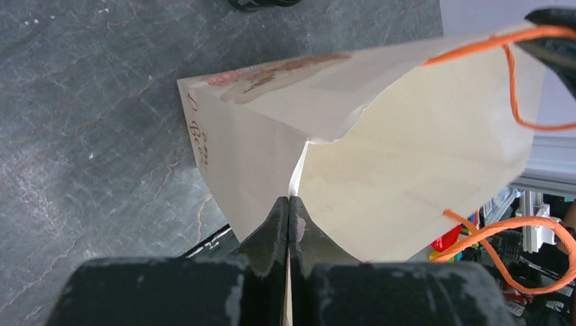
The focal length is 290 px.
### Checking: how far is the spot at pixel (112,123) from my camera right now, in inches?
12.5 in

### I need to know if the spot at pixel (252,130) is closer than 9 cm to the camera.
No

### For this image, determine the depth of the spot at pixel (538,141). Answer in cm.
67.2 cm

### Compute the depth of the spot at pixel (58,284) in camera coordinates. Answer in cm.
30.8 cm

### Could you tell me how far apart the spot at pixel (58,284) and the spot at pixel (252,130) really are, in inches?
11.8 in

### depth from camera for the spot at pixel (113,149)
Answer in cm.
32.1 cm

